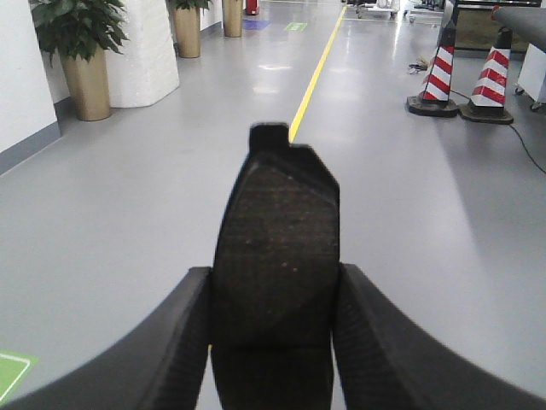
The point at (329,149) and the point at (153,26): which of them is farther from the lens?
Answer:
The point at (153,26) is deeper.
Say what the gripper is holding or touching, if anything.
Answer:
A dark, bottle-like object
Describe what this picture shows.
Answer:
A dark object stands out in the foreground of a large indoor space with a shiny grey floor, a yellow floor line, potted plants on the left and striped traffic cones on the right.
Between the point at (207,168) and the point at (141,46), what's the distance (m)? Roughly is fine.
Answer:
Somewhere around 1.3 meters.
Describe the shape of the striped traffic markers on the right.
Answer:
They are tall, tapering cones on wide, flat bases.
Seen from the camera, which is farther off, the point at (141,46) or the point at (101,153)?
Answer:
The farther one is the point at (141,46).
